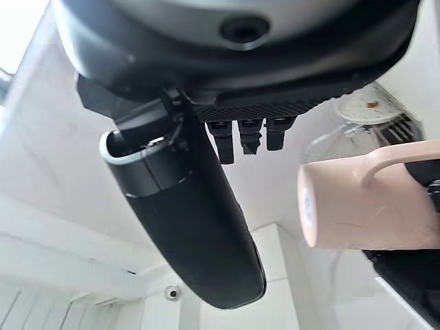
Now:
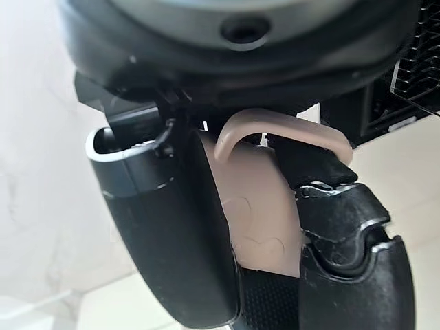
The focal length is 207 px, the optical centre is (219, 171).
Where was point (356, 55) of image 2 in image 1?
on the gripper
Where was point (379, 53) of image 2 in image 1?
on the gripper
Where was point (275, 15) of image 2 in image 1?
on the gripper
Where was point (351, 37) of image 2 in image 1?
on the gripper
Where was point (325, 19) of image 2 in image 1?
on the gripper
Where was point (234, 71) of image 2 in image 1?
on the gripper
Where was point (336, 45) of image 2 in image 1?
on the gripper
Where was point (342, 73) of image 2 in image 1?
on the gripper
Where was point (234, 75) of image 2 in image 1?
on the gripper
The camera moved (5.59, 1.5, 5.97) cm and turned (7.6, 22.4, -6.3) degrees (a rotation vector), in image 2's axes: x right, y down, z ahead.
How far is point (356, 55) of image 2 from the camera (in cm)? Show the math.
Match in image 1: it moves with the camera, so can't triangulate
Depth by eye ≈ 4.8 cm
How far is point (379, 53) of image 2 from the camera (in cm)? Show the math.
Match in image 1: it moves with the camera, so can't triangulate
Depth by eye ≈ 4.9 cm
